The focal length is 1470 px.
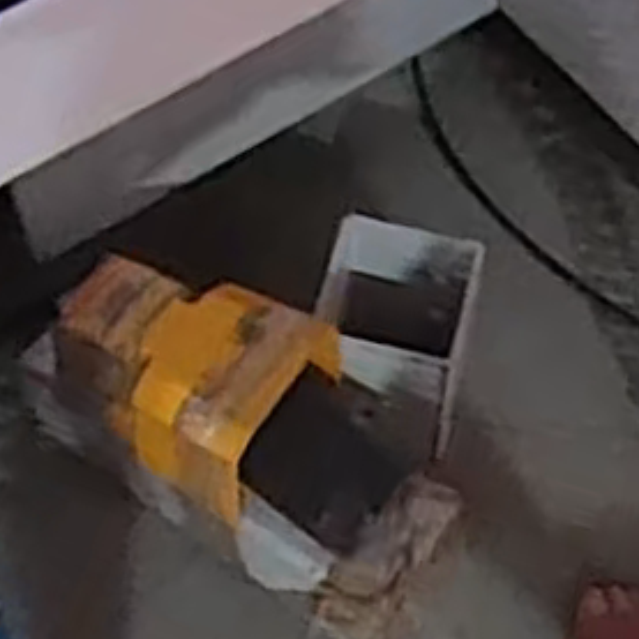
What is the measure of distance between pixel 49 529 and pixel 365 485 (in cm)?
34.5

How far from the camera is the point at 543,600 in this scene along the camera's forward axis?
129.6 cm

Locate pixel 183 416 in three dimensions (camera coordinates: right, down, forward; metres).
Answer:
(-0.101, 0.072, 1.105)

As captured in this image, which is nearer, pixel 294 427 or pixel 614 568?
pixel 294 427

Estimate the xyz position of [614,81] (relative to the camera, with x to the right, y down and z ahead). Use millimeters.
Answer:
(279, -224, 1380)

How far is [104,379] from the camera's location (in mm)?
1178

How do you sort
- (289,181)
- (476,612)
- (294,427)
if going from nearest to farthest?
(294,427), (476,612), (289,181)

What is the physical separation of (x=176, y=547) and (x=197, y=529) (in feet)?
0.081

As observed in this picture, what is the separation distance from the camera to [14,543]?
1.319 m

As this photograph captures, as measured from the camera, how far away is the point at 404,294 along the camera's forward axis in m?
1.348

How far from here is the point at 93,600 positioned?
1.293 meters

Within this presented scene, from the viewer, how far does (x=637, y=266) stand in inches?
56.84

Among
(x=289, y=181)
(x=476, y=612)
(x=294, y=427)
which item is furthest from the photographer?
(x=289, y=181)

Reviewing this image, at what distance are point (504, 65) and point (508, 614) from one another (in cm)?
60.2

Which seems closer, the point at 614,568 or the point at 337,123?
the point at 614,568

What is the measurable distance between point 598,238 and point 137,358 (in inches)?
21.68

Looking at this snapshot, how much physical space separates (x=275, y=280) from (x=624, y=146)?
1.249 feet

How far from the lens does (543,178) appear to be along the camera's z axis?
150.8 centimetres

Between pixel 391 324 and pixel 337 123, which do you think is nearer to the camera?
pixel 391 324

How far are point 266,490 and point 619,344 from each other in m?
0.458

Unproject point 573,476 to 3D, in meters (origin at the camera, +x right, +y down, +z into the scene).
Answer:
(0.231, 0.143, 1.343)

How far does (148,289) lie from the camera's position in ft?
3.830

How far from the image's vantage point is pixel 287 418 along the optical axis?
1.113 m
